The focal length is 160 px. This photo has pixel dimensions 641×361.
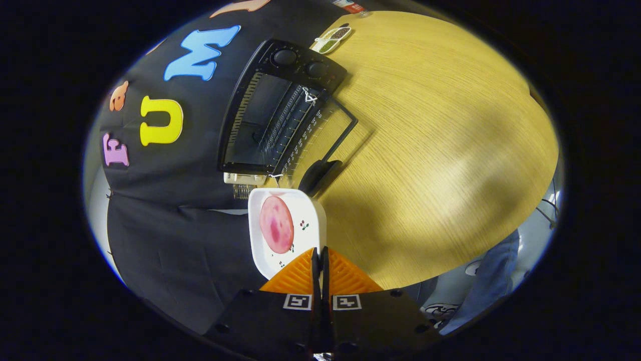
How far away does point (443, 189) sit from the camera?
0.150 meters

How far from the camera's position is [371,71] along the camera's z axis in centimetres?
21.8

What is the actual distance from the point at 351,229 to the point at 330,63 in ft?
1.089

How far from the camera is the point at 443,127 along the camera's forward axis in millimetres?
146

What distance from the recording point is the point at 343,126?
26.5 centimetres

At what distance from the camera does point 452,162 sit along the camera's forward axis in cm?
14.2

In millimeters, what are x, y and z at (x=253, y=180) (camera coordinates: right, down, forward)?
(-245, -10, 511)

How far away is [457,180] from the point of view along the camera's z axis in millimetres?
137

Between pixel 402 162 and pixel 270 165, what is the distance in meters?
0.307

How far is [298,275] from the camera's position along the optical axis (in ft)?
0.301

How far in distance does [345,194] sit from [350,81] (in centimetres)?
25.0

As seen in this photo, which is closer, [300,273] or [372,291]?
[372,291]

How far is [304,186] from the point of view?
270 millimetres

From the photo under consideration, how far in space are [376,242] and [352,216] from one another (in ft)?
0.200

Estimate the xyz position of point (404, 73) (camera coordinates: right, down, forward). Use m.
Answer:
(0.129, -0.203, 0.173)

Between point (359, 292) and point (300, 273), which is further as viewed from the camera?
point (300, 273)

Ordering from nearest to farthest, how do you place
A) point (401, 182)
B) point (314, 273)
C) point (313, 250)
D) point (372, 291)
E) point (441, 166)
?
point (372, 291) < point (314, 273) < point (313, 250) < point (441, 166) < point (401, 182)
